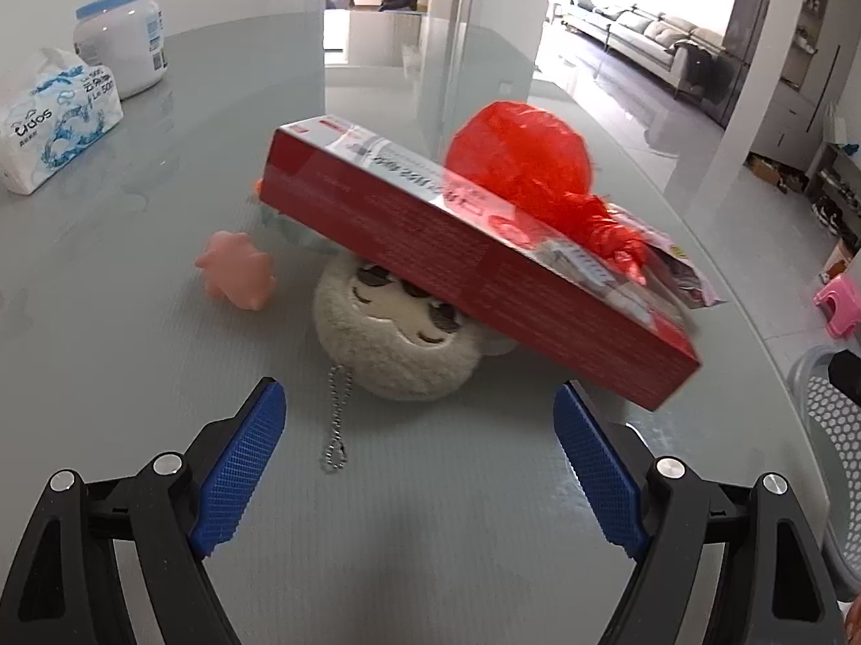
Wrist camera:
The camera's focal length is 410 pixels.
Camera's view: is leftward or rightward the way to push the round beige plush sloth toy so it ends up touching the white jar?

Leftward

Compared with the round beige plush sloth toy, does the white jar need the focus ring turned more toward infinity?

Yes

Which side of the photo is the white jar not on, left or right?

Right

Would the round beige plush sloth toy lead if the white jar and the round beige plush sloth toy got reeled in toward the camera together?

Yes

